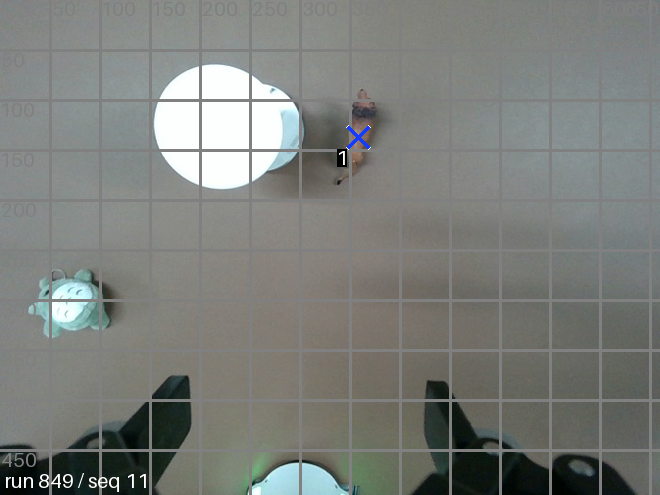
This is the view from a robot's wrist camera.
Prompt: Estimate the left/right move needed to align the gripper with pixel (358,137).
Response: Right by 4.3 centimeters.

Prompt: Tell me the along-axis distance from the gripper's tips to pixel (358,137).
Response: 38.9 centimeters.

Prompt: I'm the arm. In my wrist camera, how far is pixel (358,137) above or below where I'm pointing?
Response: Up by 18.2 centimeters.

